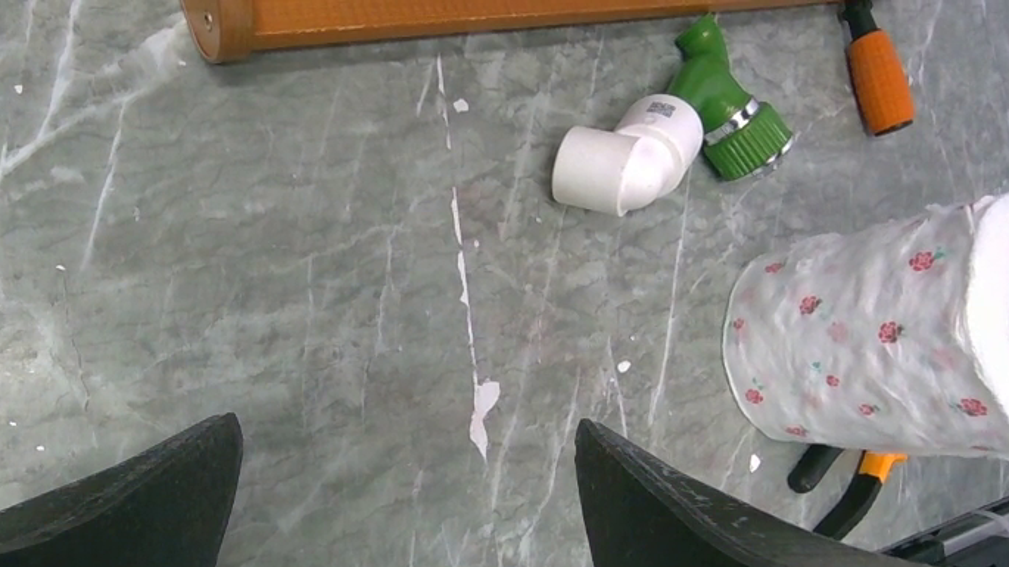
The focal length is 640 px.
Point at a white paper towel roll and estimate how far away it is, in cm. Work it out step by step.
Position in the image: (877, 357)
Opposite edges: (890, 223), (890, 451)
Size in the image = 451 - 223 = 228 px
Actual size ~ 10.7 cm
Distance = focal length * actual size / size in the image = 640 * 10.7 / 228 = 30.0 cm
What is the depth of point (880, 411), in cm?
28.7
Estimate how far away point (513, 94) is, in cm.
29.0
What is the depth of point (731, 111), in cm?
31.9
